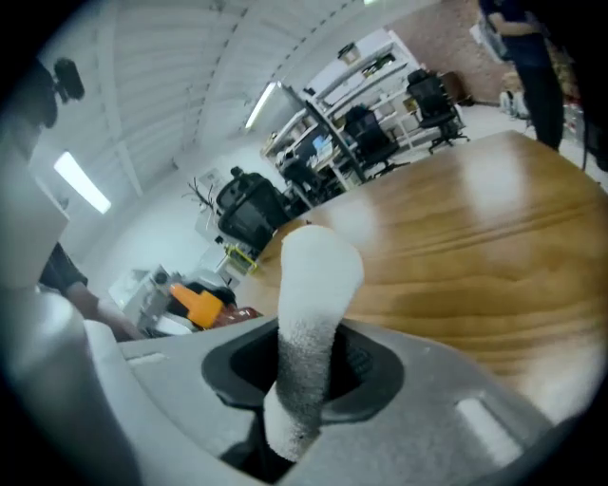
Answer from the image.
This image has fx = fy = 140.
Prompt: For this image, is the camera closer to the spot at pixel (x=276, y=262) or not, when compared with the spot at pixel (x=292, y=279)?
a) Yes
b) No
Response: b)

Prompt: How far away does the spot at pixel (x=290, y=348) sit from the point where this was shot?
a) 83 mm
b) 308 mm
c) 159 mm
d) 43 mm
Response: a)

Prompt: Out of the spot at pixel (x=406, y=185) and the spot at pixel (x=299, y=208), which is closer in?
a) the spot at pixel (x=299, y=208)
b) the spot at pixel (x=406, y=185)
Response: b)

